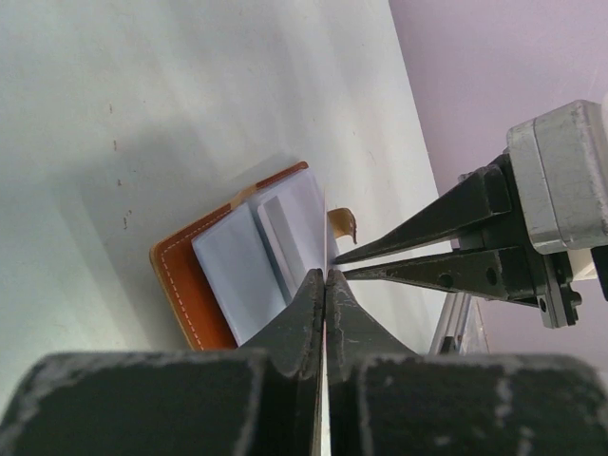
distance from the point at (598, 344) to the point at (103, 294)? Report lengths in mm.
759 millimeters
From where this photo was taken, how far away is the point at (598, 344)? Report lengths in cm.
63.8 centimeters
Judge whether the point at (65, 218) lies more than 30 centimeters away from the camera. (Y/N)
N
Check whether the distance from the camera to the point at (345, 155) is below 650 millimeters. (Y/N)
Y
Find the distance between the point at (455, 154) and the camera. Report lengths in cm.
61.5 centimeters
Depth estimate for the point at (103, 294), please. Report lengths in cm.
15.5 centimeters
